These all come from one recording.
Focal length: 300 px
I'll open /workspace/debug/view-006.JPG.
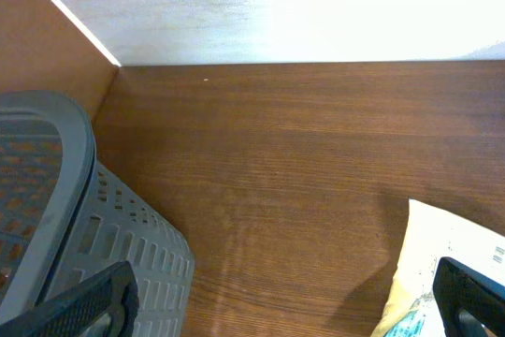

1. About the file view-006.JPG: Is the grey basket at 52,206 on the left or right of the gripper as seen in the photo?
left
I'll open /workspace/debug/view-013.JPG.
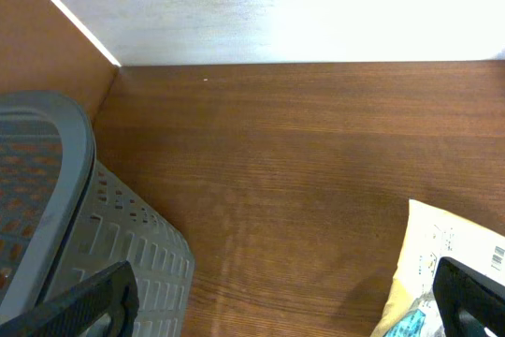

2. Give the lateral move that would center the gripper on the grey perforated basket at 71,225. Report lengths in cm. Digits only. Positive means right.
-12.6
